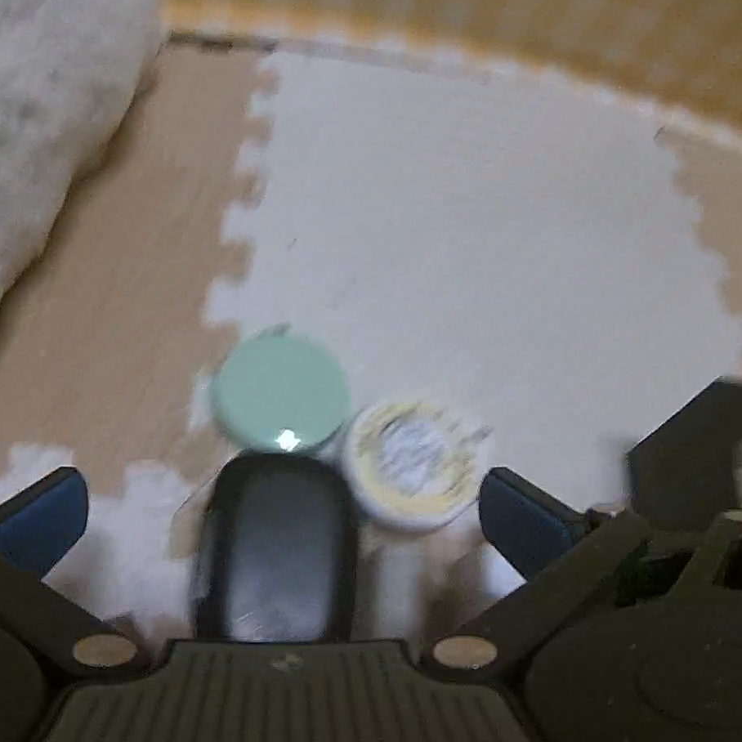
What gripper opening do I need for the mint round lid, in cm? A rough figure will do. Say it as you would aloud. Five centimetres
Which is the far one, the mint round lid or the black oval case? The mint round lid
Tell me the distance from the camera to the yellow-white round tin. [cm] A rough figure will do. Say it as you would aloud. Twenty-one centimetres
